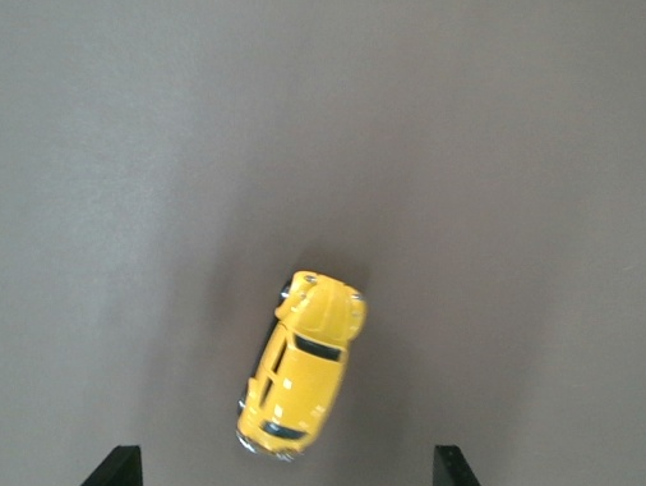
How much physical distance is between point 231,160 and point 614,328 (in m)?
0.29

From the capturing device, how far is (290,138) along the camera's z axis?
11.35 inches

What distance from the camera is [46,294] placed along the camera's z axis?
260mm

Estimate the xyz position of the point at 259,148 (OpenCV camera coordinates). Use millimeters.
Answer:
(-36, -53, 284)

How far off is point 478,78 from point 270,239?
165 millimetres

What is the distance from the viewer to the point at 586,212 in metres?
0.34

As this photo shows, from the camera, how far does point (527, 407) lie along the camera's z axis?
33.6 cm

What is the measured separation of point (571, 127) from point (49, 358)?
13.79 inches

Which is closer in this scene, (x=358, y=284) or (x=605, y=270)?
(x=358, y=284)

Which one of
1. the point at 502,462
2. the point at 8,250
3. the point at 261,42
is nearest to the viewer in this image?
the point at 8,250

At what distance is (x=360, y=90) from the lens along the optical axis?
0.30 meters

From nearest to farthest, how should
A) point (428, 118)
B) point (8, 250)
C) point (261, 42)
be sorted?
point (8, 250) < point (261, 42) < point (428, 118)

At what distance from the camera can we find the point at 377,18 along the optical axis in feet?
0.97

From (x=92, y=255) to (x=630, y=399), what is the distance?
1.240 ft

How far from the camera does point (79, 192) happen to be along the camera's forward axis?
0.26m

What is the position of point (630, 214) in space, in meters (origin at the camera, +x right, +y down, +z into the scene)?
(0.216, -0.020, 0.348)

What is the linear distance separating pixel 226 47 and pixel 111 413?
21.3 centimetres

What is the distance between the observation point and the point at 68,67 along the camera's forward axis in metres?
0.26

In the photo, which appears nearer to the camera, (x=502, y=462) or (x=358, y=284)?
(x=358, y=284)

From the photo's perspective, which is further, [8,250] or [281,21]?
[281,21]

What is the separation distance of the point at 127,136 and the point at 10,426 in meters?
0.17

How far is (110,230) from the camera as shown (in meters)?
0.27

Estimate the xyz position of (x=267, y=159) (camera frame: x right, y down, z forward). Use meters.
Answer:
(-0.032, -0.048, 0.286)
